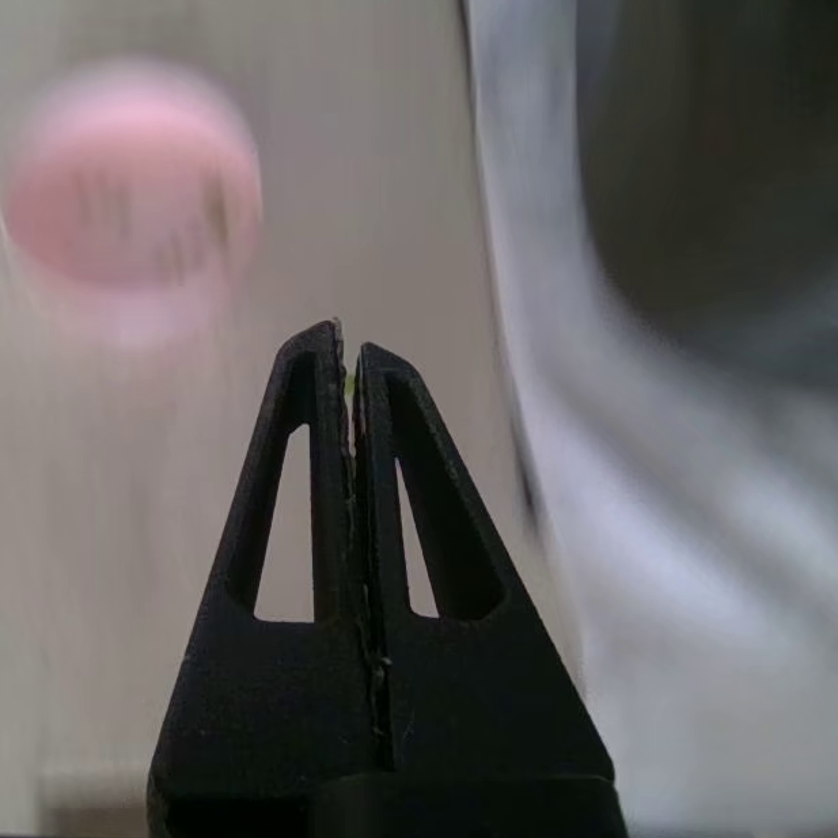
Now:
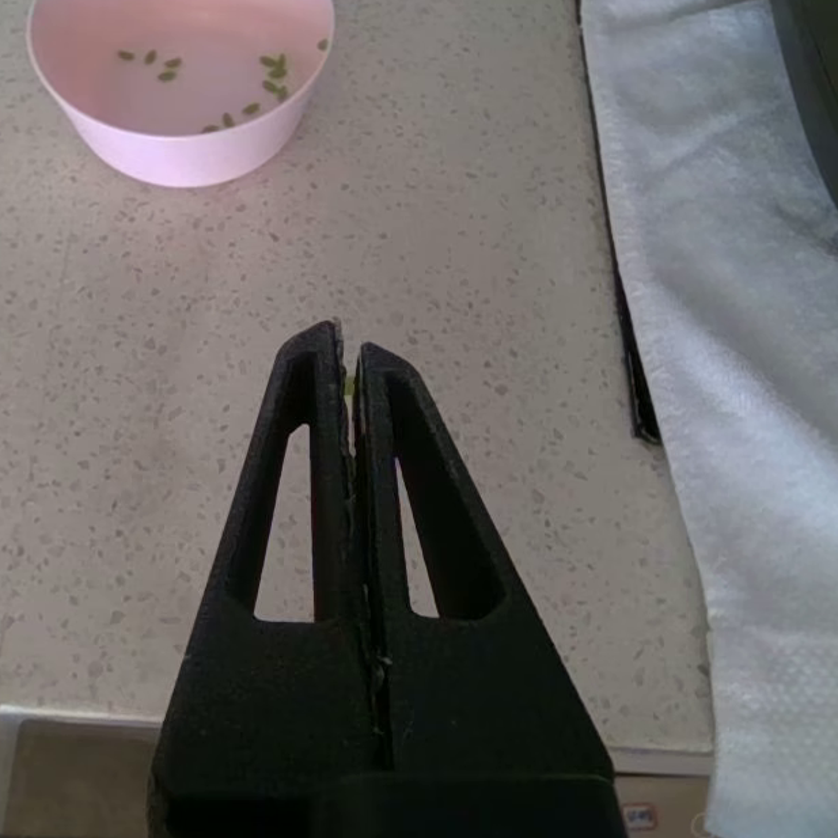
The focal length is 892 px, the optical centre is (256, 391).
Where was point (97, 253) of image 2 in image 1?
[77, 382]
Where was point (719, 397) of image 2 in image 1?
[590, 478]
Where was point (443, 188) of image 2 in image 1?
[365, 297]
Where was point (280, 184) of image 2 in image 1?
[227, 304]
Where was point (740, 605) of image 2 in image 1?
[605, 646]
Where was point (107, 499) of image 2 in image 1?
[109, 601]
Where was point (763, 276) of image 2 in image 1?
[627, 367]
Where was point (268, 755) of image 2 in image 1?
on the gripper
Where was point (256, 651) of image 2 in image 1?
on the gripper
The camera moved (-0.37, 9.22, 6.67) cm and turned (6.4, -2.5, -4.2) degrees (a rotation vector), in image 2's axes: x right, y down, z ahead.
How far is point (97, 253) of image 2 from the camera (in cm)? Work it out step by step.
In image 1: (77, 382)
Lens distortion: small
With the camera's turn undone = (77, 382) rotated by (-6.4, 2.5, 4.2) degrees = (114, 470)
Disparity in y = 470 − 253 = 217 px
Pixels from centre = 470 − 391 = 79 px
Depth = (focal length × move down − pixels from centre × move ahead) ÷ disparity = (892 × 9.22 − 79 × 6.67) ÷ 217 = (8224.24 − 526.93) ÷ 217 = 7697.31 ÷ 217 = 35.5 cm
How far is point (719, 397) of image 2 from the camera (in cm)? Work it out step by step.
In image 1: (590, 478)
Lens distortion: small
With the camera's turn undone = (590, 478) rotated by (-6.4, 2.5, 4.2) degrees = (631, 609)
Disparity in y = 609 − 397 = 212 px
Pixels from centre = 609 − 391 = 218 px
Depth = (focal length × move down − pixels from centre × move ahead) ÷ disparity = (892 × 9.22 − 218 × 6.67) ÷ 212 = (8224.24 − 1454.06) ÷ 212 = 6770.18 ÷ 212 = 31.9 cm
